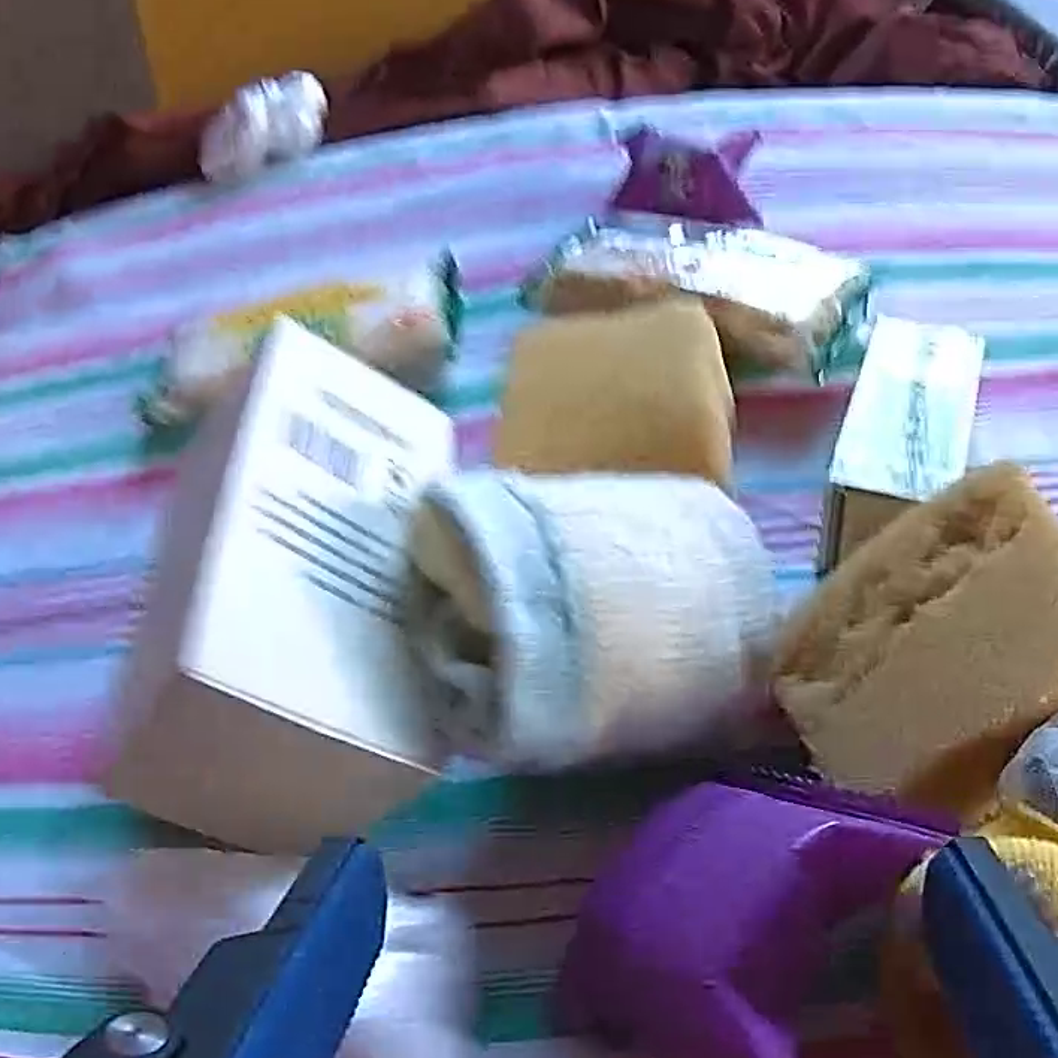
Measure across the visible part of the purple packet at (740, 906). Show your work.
Actual span ≈ 3.7 cm
Edges: (631, 838), (825, 960)
Span in the image = √((825 − 631)² + (960 − 838)²) = 229 px
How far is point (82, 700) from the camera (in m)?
0.20
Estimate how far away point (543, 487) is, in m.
0.16
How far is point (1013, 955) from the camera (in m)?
0.09
